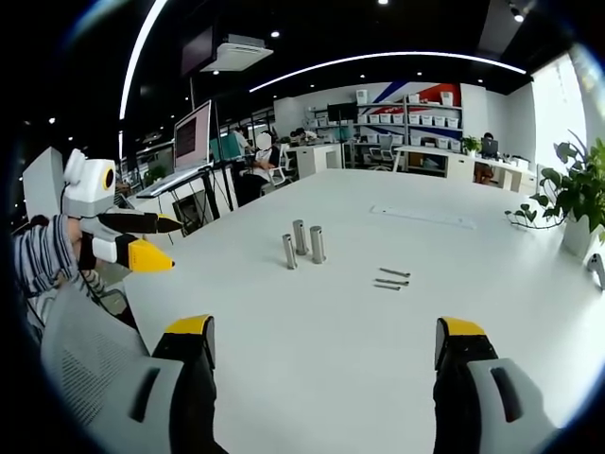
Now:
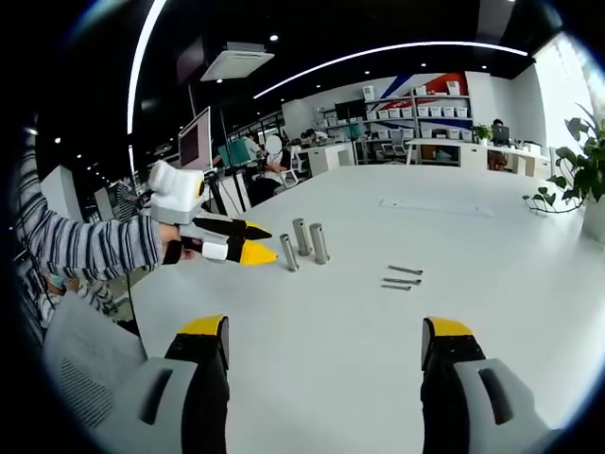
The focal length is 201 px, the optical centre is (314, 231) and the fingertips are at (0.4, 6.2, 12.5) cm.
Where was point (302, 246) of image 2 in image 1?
[300, 246]
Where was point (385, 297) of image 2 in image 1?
[377, 297]
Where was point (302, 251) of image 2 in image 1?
[299, 250]
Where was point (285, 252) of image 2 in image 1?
[286, 251]
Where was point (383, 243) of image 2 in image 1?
[374, 247]
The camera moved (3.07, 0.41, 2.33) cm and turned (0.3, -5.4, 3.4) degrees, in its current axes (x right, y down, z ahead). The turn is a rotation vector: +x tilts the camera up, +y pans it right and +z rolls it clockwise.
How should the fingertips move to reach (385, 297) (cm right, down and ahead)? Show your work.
Same point in image 1: (377, 297)
Lens distortion: small
Without the rotation = (377, 297) rotated by (-0.3, 5.4, -3.4) degrees = (403, 296)
Parallax in x = 403 - 385 = 18 px
Pixels from centre = 403 - 314 = 89 px
Depth = (focal length * move right - pixels from centre * move ahead) / parallax = (201 * 3.07 - 89 * 2.33) / 18 = (617.07 - 207.37) / 18 = 409.7 / 18 = 22.8 cm
Right of the camera ≈ 8.8 cm
Down from the camera ≈ 8.1 cm
From the fingertips = (right, down, depth) - fingertips = (8.8, 8.1, 22.8) - (0.4, 6.2, 12.5) = (8.4, 1.9, 10.3) cm
Between the fingers? no
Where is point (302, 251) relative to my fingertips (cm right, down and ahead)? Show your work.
Same point in image 1: (299, 250)
Lens distortion: small
Without the rotation = (299, 250) rotated by (-0.3, 5.4, -3.4) degrees = (319, 251)
Parallax in x = 319 - 302 = 17 px
Pixels from centre = 319 - 314 = 5 px
Depth = (focal length * move right - pixels from centre * move ahead) / parallax = (201 * 3.07 - 5 * 2.33) / 17 = (617.07 - 11.65) / 17 = 605.42 / 17 = 35.6 cm
Right of the camera ≈ -2.3 cm
Down from the camera ≈ 3.5 cm
From the fingertips = (right, down, depth) - fingertips = (-2.3, 3.5, 35.6) - (0.4, 6.2, 12.5) = (-2.7, -2.7, 23.1) cm
Between the fingers? no
